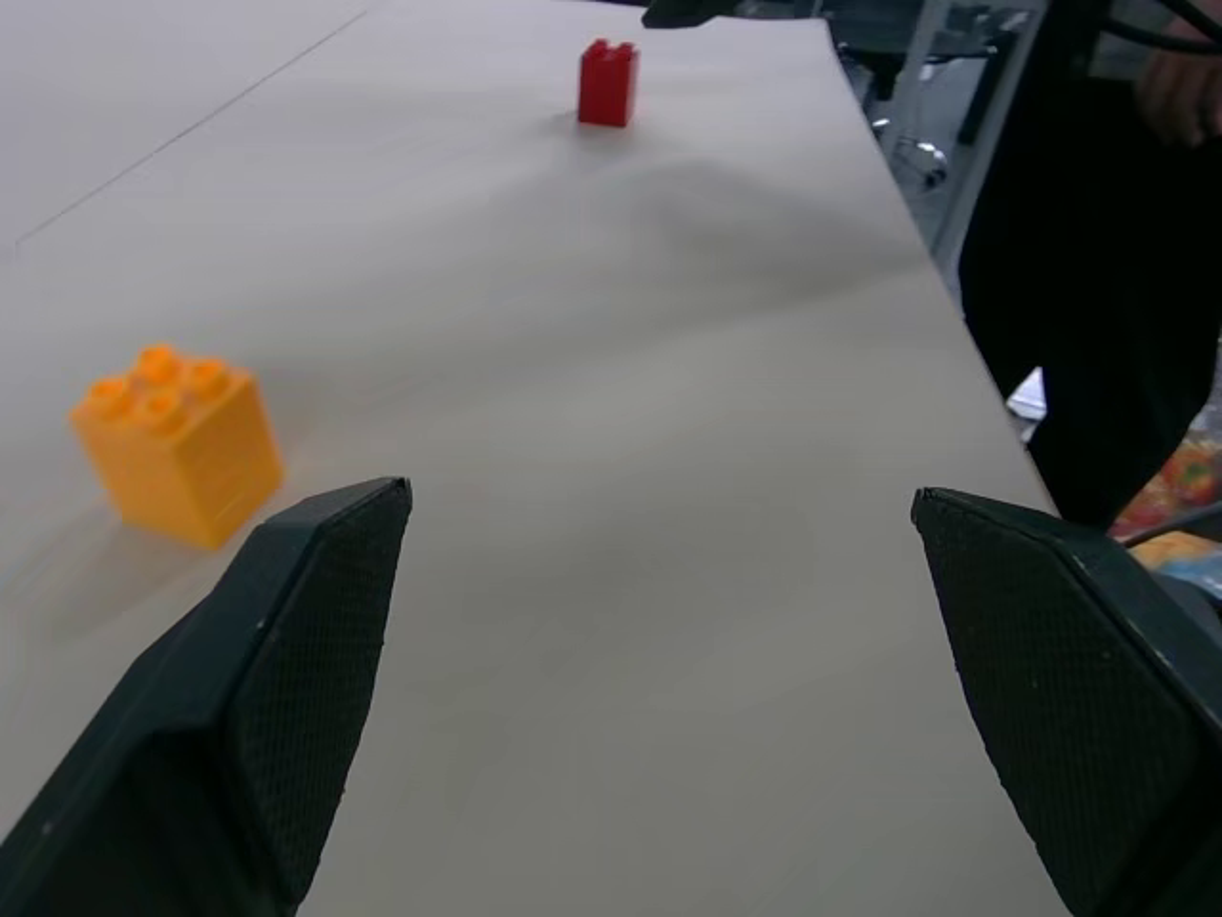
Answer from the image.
To grasp the orange cube at (174, 444), what opening width is needed? A rough figure will do. Reply in plain English.
Answer:
It's about 5 cm across.
The orange cube at (174, 444) is how far from the camera? A rough figure will do. Reply in plain English.
Answer:
I'd estimate 17 cm.
